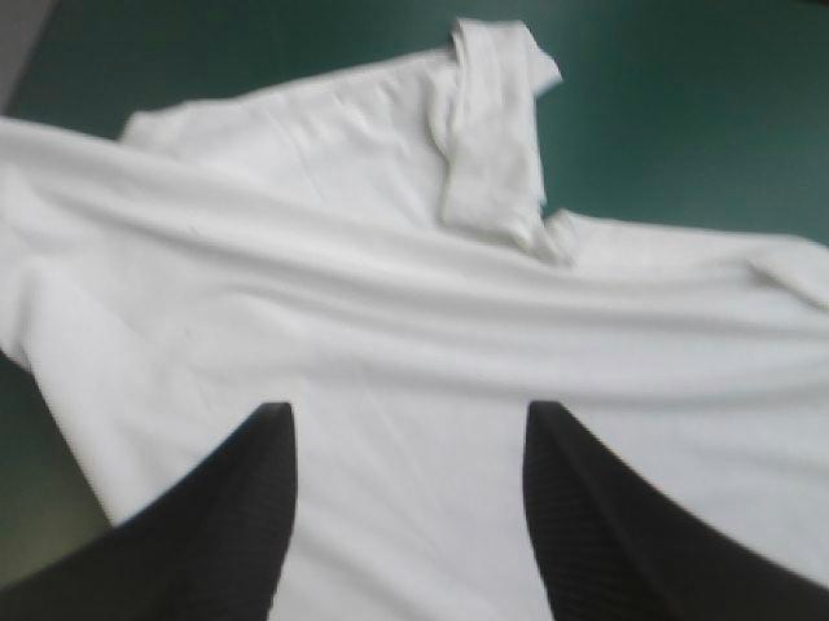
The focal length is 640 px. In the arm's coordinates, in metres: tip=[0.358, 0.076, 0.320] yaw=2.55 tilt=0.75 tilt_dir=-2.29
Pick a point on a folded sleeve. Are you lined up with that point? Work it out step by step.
Folded sleeve: at (492, 144)
Spot straight below the gripper: (363, 506)
Offset right in the image ≈ 0.091 m
Offset up in the image ≈ 0.238 m
Image right, in the arm's axes = (cos(yaw), sin(yaw)) = (cos(2.55), sin(2.55)) = (-0.830, 0.558)
Image up, in the arm's axes = (-sin(yaw), cos(yaw)) = (-0.558, -0.830)
Move = offset right * image right + offset up * image up = 0.091 * (-0.830, 0.558) + 0.238 * (-0.558, -0.830) = (-0.208, -0.147) m
Goal = tip + move = (0.358, 0.076) + (-0.208, -0.147) = (0.150, -0.071) m
Length of the move = sqrt((-0.208)^2 + (-0.147)^2) = 0.255 m
Lined up (within 0.02 m)? 0.255 >= 0.02, so no
